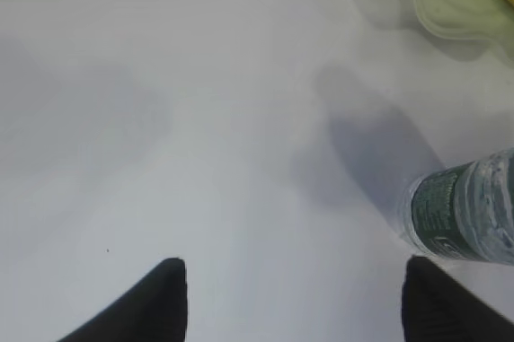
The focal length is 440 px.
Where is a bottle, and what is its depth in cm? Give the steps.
Pixel: (501, 209)
Opposite edges: (489, 157), (489, 261)
Apparent size = 261 - 157 = 104 px
Actual size ≈ 5.1 cm
Distance = focal length * actual size / apparent size = 440 * 5.1 / 104 = 21.6 cm
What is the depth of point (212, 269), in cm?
28.1
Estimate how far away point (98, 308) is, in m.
0.269
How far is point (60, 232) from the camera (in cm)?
27.3
